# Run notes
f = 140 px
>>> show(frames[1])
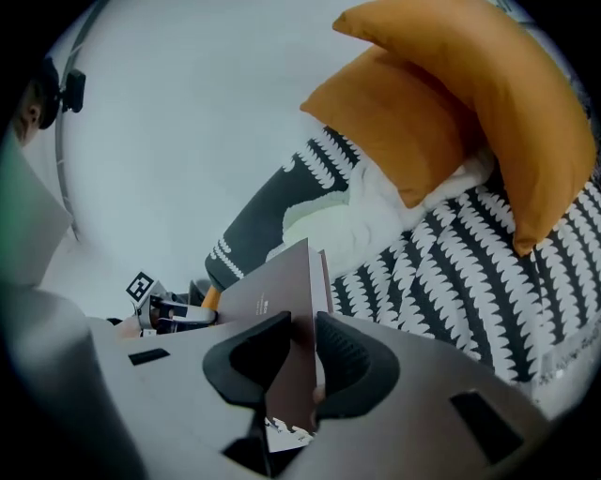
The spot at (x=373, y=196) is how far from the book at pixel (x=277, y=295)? 13.0 in
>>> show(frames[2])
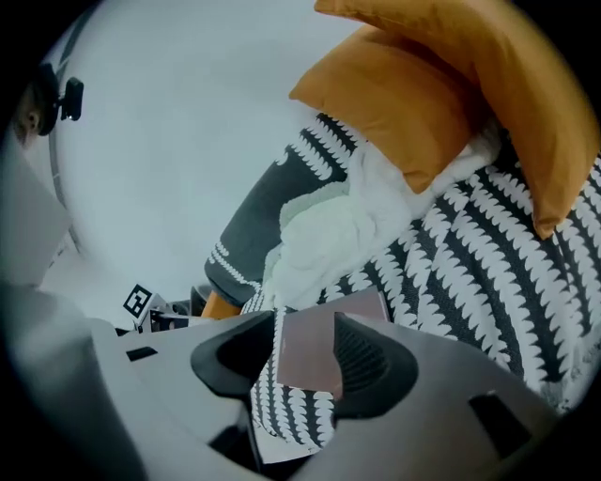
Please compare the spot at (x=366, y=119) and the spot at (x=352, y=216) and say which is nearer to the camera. the spot at (x=366, y=119)
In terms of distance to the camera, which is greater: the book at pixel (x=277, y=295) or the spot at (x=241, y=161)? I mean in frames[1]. the spot at (x=241, y=161)
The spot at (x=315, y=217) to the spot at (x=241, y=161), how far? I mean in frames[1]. 14.1 in
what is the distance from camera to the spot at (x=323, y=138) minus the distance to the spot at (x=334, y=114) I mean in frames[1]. 4.6 in
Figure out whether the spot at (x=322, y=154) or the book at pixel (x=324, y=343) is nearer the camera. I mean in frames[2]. the book at pixel (x=324, y=343)
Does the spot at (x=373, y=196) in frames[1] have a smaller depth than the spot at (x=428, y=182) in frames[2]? nope
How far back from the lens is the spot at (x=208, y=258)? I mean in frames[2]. 26.6 in
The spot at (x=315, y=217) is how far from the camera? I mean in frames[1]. 16.8 in
